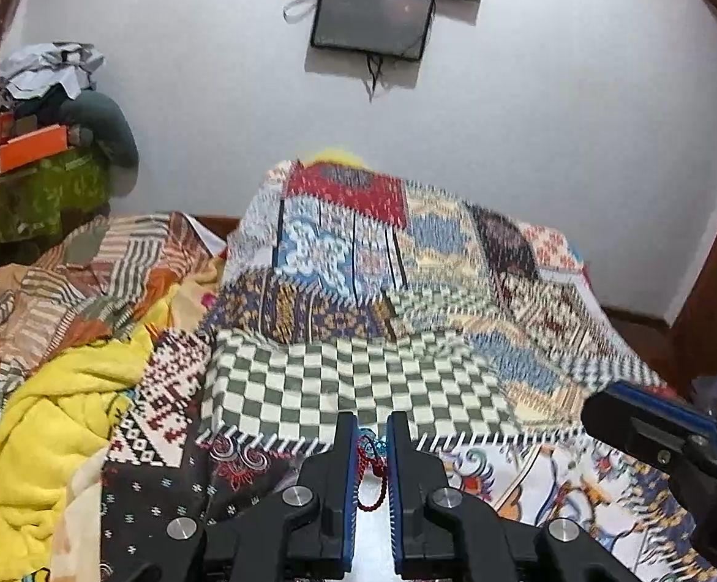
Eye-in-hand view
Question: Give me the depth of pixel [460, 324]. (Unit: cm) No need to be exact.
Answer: 45 cm.

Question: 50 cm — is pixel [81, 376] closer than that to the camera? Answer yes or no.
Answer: Yes.

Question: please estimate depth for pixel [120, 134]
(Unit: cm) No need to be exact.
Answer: 117 cm.

